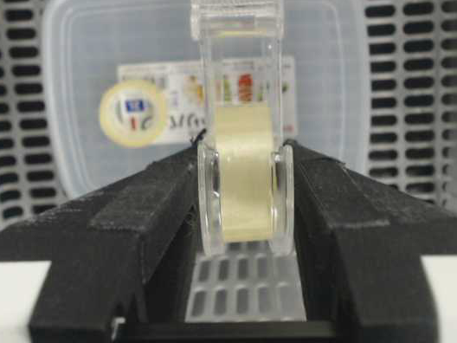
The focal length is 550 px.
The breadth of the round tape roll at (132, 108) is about 4.2 cm.
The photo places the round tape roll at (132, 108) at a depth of 35.7 cm.
